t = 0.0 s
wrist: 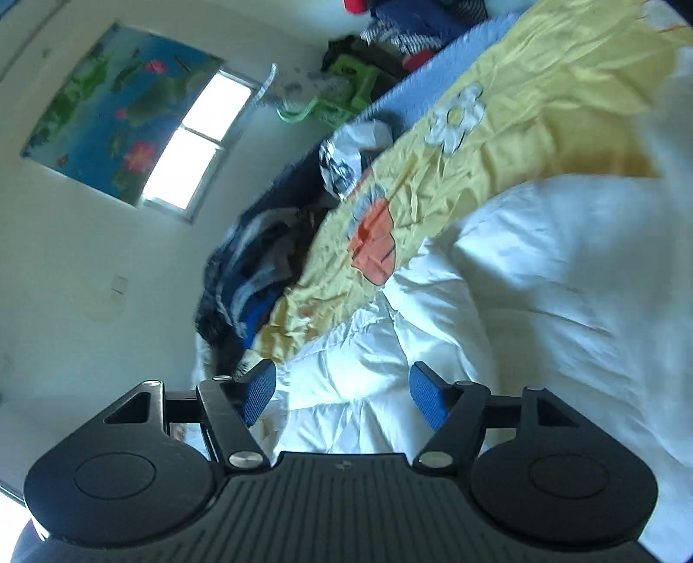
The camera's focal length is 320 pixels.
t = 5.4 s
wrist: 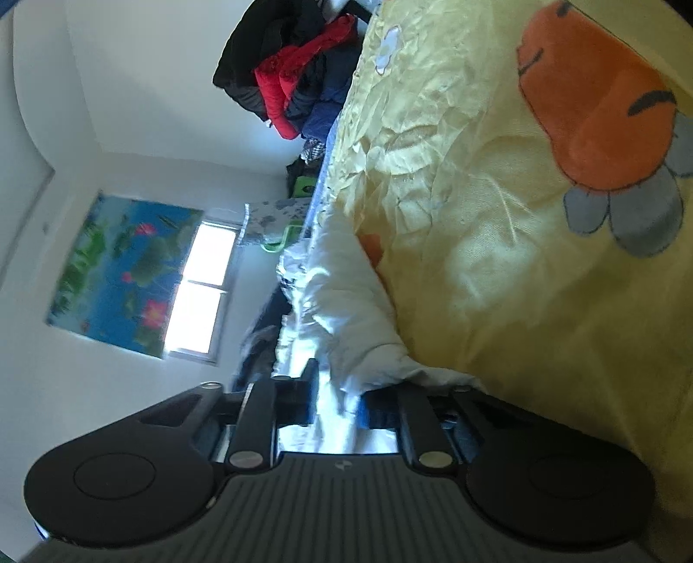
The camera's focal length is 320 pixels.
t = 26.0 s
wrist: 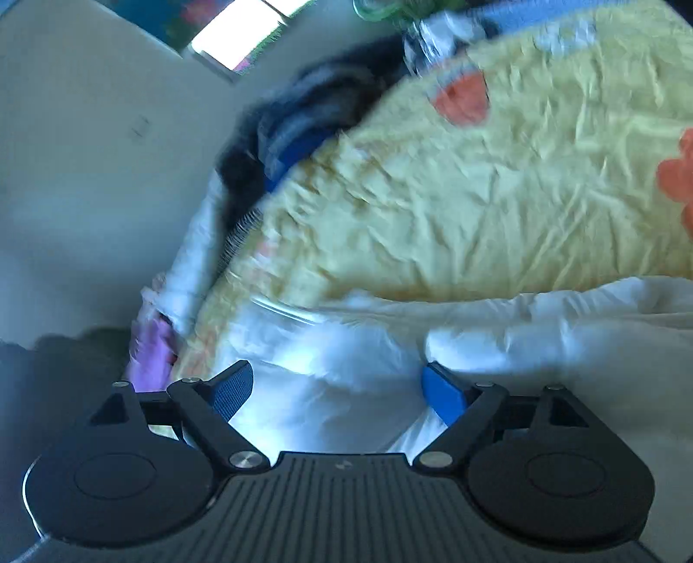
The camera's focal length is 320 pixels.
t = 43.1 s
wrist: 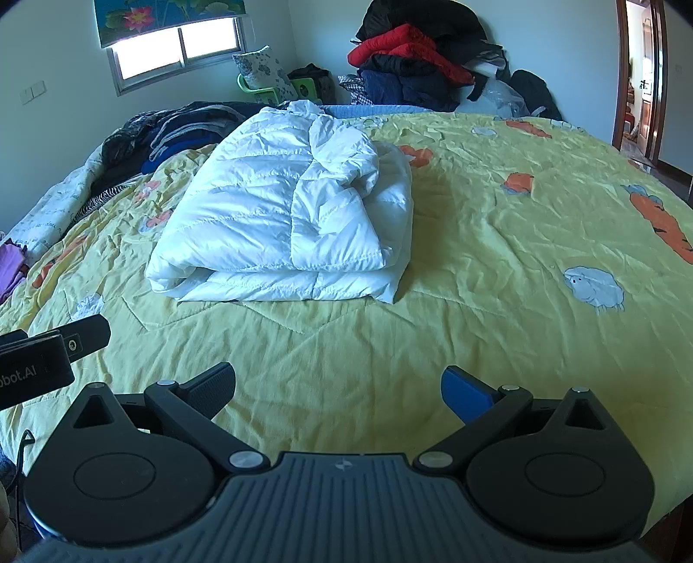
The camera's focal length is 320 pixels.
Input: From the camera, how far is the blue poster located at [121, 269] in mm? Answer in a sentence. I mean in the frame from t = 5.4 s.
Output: Its depth is about 2094 millimetres.
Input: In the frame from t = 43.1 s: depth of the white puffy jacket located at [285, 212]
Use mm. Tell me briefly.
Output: Estimated at 275 millimetres.
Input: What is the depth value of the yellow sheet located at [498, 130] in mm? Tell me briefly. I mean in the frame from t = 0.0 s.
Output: 254 millimetres or so.
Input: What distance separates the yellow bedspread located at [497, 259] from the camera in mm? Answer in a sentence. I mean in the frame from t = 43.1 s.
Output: It's about 301 millimetres away.
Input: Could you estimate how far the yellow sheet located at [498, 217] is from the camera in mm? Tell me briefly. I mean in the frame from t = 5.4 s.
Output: 89 millimetres from the camera.
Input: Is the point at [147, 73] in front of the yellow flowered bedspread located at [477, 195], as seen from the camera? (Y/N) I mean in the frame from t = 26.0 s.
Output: N
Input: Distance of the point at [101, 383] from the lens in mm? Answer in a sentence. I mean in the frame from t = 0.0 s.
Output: It's about 1636 millimetres away.
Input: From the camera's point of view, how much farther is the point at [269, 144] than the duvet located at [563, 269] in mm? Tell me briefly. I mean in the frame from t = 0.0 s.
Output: Roughly 1840 millimetres.
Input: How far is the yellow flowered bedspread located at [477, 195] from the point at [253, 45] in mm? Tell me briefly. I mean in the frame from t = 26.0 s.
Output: Roughly 2029 millimetres.
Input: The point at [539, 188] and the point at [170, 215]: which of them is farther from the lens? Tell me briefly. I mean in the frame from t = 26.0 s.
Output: the point at [170, 215]
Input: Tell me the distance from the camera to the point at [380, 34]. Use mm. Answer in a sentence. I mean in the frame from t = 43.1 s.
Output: I'd estimate 1417 millimetres.
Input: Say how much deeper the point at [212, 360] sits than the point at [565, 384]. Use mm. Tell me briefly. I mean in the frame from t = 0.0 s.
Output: 804 millimetres more distance.
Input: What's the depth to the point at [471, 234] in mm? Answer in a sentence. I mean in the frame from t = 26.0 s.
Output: It's 234 millimetres away.
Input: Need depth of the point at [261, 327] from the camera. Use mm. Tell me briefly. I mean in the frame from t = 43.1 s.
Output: 276 millimetres, roughly.
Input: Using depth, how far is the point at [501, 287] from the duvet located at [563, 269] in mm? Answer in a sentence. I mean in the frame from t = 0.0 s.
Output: That's roughly 44 millimetres.
